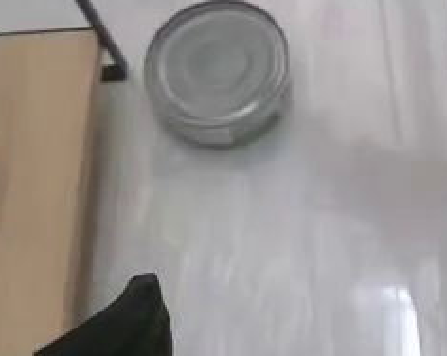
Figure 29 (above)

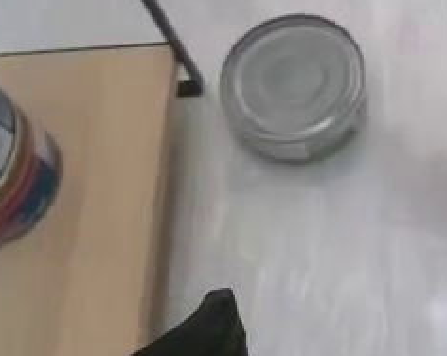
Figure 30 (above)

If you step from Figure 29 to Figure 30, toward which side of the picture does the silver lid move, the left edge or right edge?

right edge

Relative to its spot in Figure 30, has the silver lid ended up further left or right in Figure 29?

left

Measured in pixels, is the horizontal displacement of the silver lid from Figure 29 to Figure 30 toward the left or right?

right

